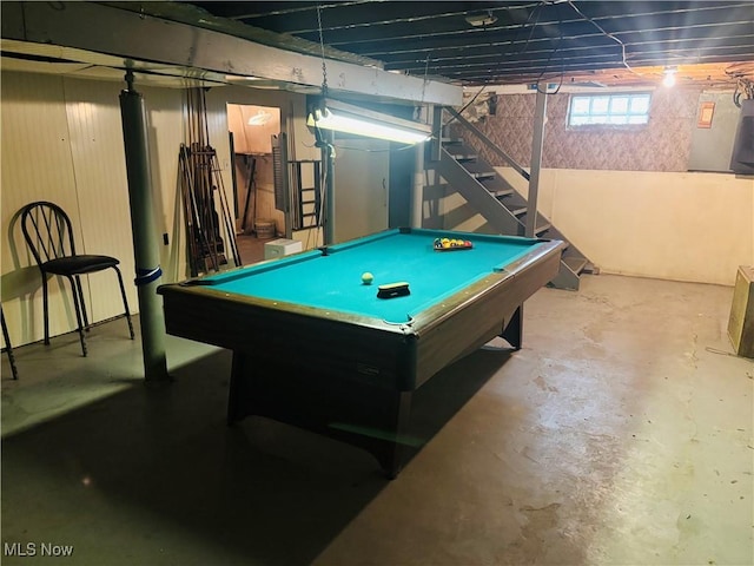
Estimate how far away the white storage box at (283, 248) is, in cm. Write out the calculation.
Edges: (263, 251), (302, 243)
Real size ≈ 38.0 cm
Size in the image = √((302 - 263)² + (251 - 243)²) = 40 px
Focal length ≈ 520 px
Distance from the camera = focal length × real size / size in the image = 520 × 38.0 / 40 = 494.0 cm
